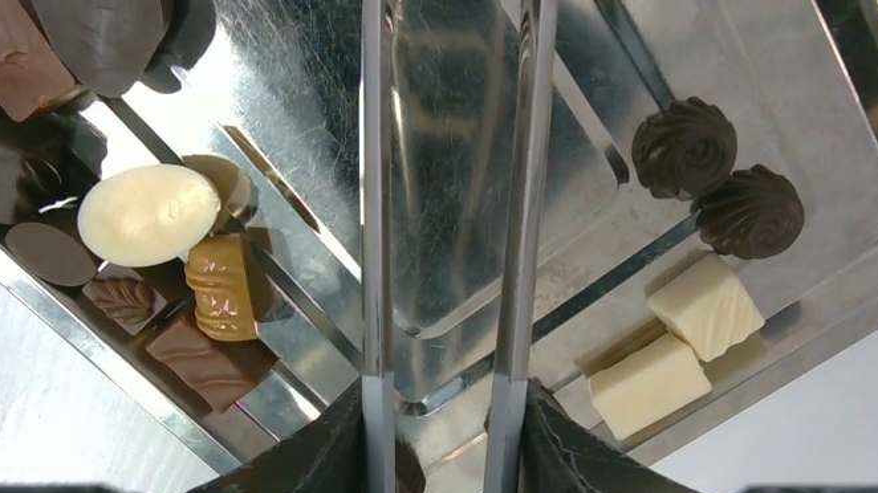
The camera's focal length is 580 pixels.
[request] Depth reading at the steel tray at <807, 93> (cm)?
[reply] 16.9 cm or so.
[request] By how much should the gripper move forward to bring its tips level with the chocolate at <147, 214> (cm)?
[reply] 4.4 cm.
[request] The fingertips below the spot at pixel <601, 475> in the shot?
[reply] No.
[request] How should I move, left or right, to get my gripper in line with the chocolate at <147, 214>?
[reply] left
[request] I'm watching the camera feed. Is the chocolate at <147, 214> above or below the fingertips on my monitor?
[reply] The chocolate at <147, 214> appears above the fingertips in the image.
